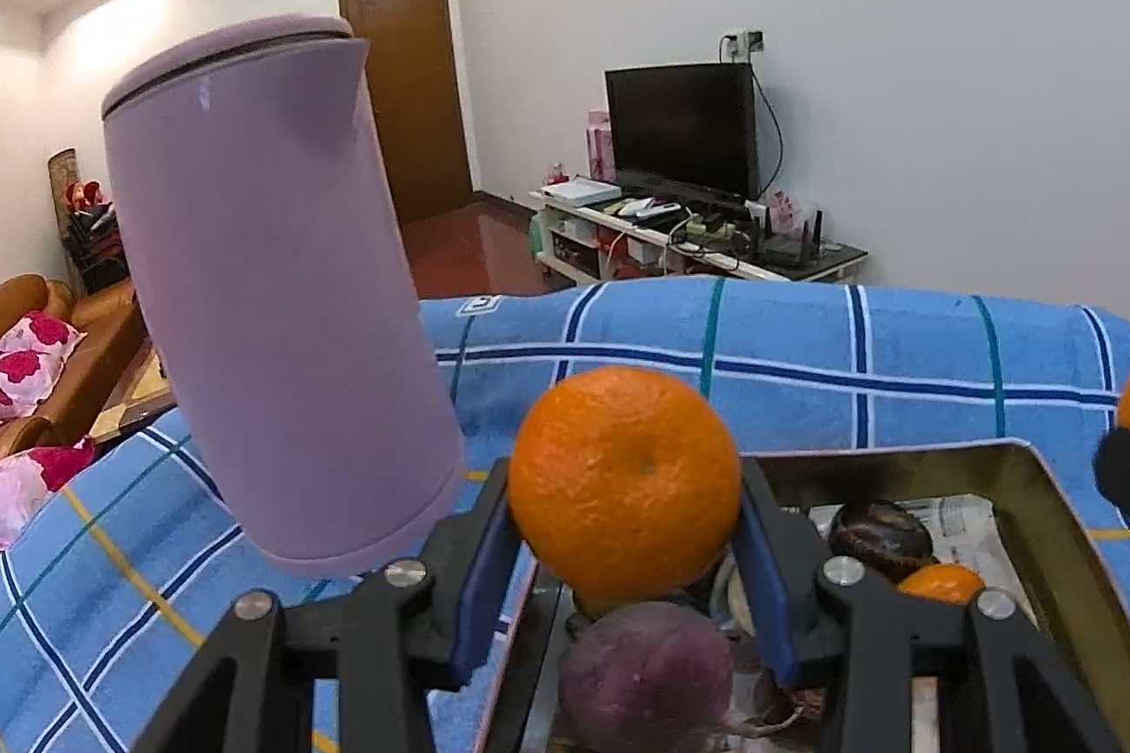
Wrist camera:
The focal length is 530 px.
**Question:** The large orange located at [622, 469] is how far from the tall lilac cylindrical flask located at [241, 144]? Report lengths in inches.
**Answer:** 6 inches

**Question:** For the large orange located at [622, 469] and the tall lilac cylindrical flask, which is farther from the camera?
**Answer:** The tall lilac cylindrical flask

